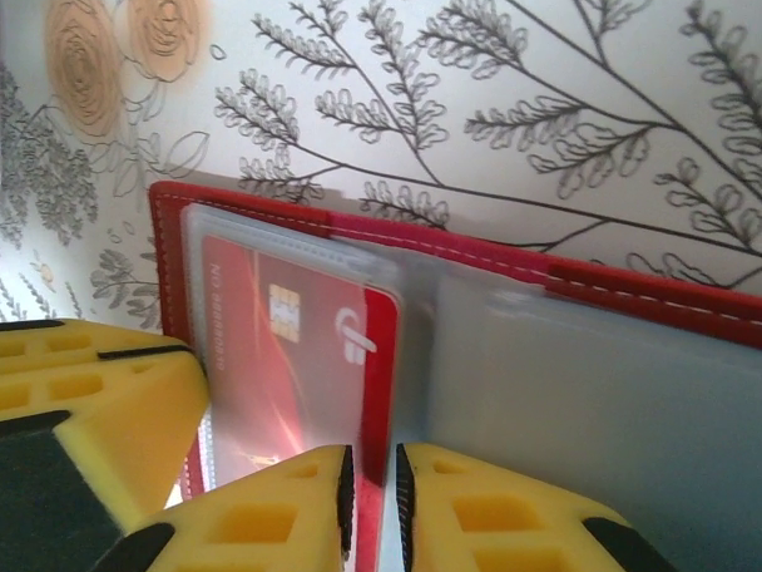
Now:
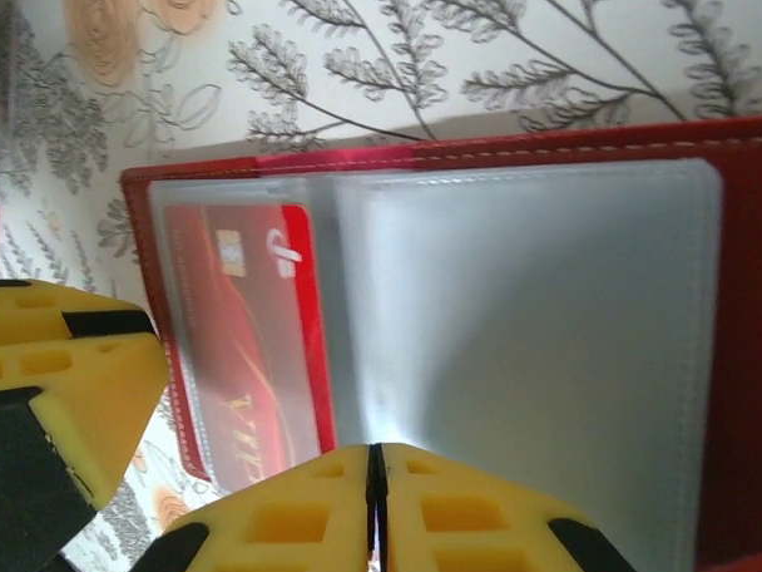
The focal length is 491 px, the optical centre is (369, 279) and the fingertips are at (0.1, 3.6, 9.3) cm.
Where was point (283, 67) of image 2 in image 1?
[273, 111]
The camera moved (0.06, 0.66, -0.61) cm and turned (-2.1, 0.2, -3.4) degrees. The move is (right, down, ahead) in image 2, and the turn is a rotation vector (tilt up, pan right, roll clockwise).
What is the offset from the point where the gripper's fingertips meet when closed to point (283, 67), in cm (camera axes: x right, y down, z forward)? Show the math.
Same point in image 1: (273, 111)
Lens distortion: small, but there's too little parallax to triangulate reliably
Depth ≈ 10.5 cm
Right of the camera = (x − centre x) × depth ÷ focal length = (283 − 369) × 10.5 ÷ 491 = -1.8 cm
Down from the camera = (y − centre y) × depth ÷ focal length = (67 − 279) × 10.5 ÷ 491 = -4.5 cm
From the fingertips = (right, down, depth) − fingertips = (-1.8, -4.5, 10.5) − (0.1, 3.6, 9.3) = (-1.9, -8.1, 1.2) cm
Between the fingers? no
